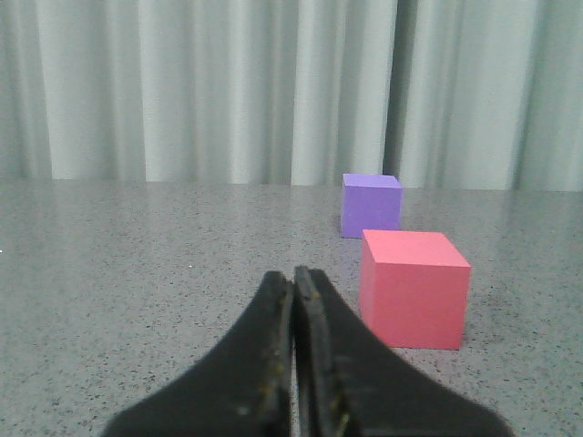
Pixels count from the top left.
Camera distance of pixel x=267, y=376? (in millimeters)
about 65 mm
Along the viewing direction, how far away is pixel x=554, y=196? (in millimeters)
about 694 mm
Need depth of pixel x=484, y=69 from the camera. (in millimeters)
about 697 mm
Need to know if pixel x=400, y=381 is further from the camera than pixel x=351, y=153.
no
When you look at this picture and think about how far things are from the camera, which would you say is nearer, pixel x=271, y=337 or pixel x=120, y=141?
pixel x=271, y=337
